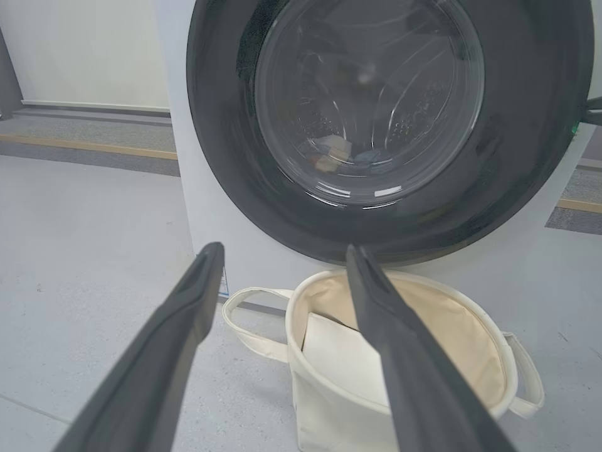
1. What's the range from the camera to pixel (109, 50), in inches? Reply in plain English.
Close to 58.5 inches.
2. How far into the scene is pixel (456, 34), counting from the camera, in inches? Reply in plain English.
It's about 13.8 inches away.
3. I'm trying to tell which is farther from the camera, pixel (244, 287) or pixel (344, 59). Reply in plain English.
Pixel (244, 287) is deeper.
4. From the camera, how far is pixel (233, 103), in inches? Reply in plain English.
Somewhere near 17.1 inches.
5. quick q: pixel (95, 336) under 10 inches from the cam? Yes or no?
no
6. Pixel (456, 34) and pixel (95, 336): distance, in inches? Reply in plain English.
approx 33.2 inches
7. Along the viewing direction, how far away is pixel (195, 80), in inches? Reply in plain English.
Around 15.7 inches.
